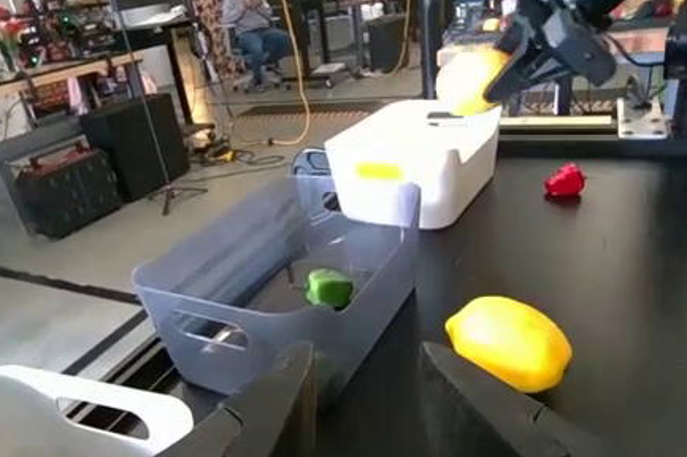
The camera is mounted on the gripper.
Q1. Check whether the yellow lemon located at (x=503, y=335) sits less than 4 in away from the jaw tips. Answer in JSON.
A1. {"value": false}

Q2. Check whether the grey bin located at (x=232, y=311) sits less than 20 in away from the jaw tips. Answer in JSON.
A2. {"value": true}

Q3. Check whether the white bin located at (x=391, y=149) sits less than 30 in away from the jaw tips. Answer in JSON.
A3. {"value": true}

